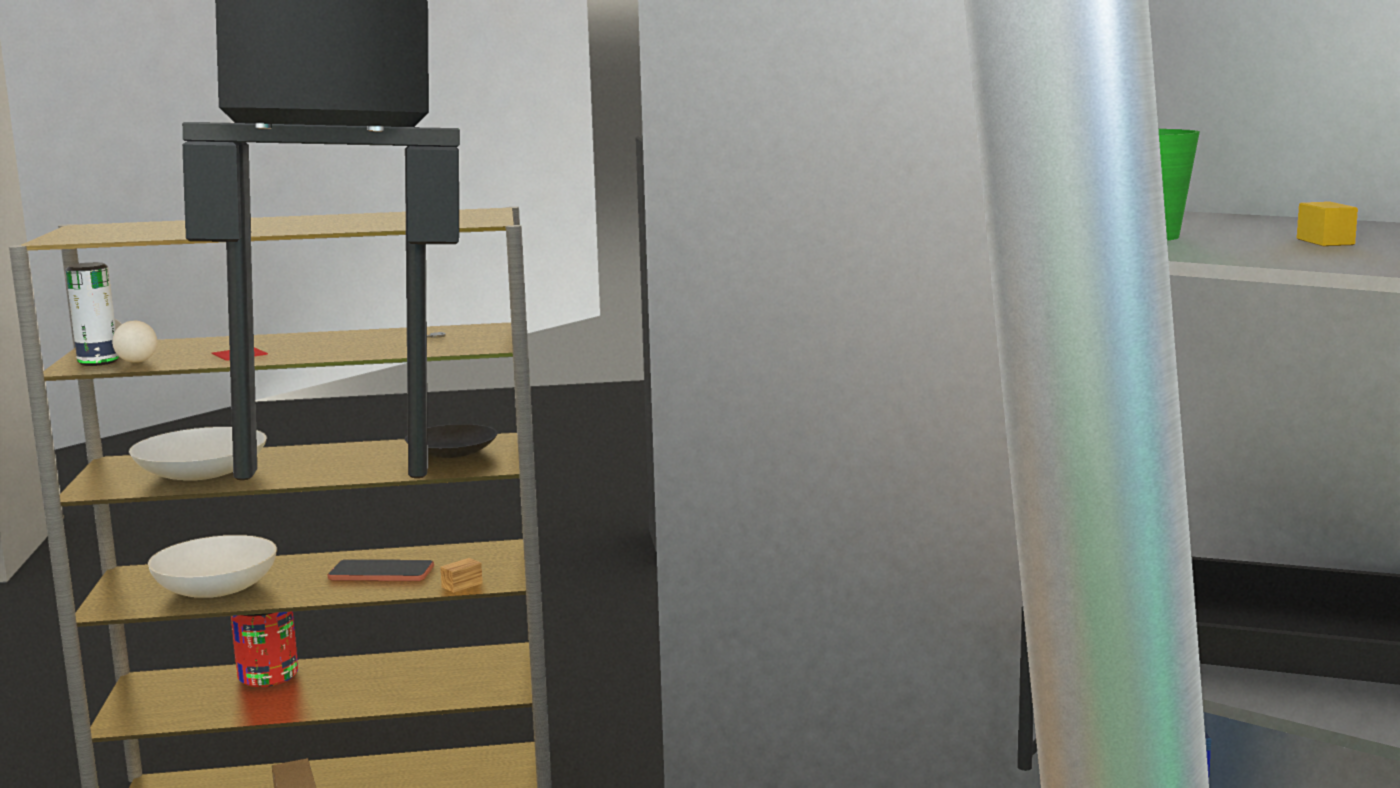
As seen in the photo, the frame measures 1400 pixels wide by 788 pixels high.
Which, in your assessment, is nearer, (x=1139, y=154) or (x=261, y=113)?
(x=1139, y=154)

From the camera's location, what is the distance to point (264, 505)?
3685 millimetres

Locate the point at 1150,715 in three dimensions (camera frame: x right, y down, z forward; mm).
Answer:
(108, 77, 359)

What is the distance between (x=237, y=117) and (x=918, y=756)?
0.90 m

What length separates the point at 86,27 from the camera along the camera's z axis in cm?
416.8

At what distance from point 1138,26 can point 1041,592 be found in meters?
0.14

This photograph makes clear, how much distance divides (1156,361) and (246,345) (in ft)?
0.95

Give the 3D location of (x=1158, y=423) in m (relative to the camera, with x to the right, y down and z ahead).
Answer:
(0.107, 0.007, 0.349)

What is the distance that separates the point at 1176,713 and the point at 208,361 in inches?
72.20

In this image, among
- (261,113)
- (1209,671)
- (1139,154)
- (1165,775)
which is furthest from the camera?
(1209,671)

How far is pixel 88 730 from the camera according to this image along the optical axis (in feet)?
6.77

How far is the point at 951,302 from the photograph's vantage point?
1.11m

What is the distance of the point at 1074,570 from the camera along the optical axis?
1.167ft

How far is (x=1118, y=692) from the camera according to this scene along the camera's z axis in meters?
0.36

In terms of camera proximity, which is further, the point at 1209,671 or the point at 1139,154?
the point at 1209,671

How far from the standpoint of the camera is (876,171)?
44.37 inches

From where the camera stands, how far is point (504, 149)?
551.7 cm

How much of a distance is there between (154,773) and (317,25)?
2.15 metres

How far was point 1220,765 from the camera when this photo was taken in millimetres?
1365

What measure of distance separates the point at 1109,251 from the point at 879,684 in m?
0.93

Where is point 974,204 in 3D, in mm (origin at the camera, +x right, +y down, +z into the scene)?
(199, -138, 1083)

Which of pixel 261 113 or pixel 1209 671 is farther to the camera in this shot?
pixel 1209 671

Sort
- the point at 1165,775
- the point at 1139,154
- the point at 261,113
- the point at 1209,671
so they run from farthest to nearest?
the point at 1209,671 > the point at 261,113 > the point at 1165,775 > the point at 1139,154
